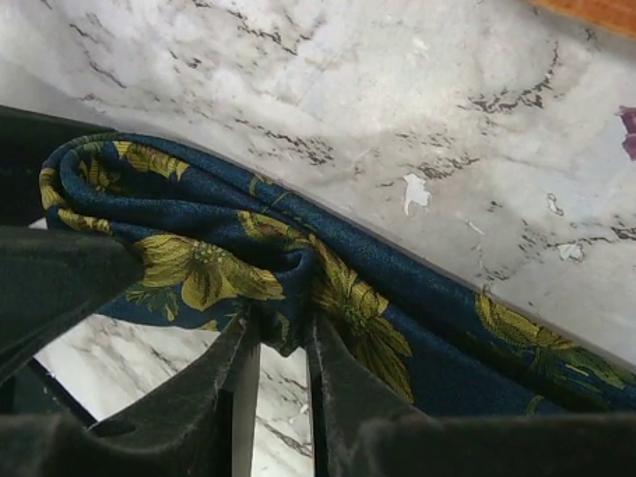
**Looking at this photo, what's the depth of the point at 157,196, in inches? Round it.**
about 6 inches

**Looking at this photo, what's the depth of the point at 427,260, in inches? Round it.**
about 5 inches

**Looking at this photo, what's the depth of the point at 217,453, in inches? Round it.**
about 3 inches

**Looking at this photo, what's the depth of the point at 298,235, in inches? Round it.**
about 5 inches

